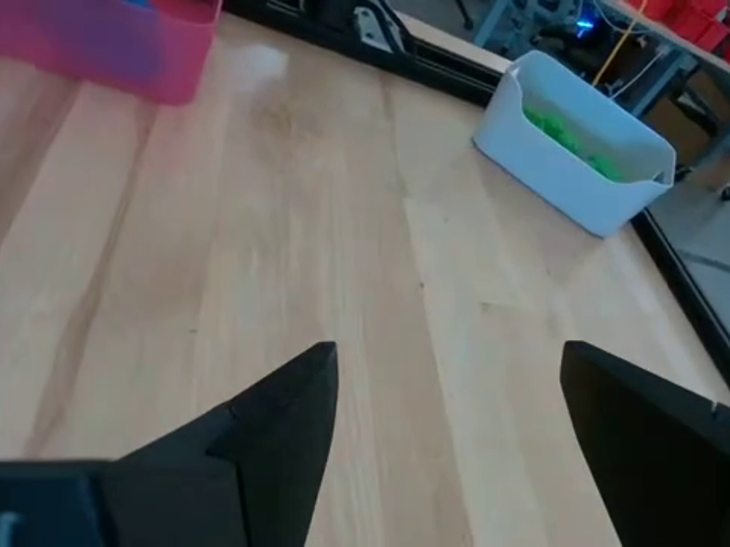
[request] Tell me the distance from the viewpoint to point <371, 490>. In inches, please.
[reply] approx. 9.3 in
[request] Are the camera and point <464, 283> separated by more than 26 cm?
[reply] yes
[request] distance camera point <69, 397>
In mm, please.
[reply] approx. 214 mm
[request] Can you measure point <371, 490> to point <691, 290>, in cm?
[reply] approx. 39.2 cm
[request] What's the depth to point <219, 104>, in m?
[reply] approx. 0.386 m
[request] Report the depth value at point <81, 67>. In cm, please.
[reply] approx. 33.4 cm
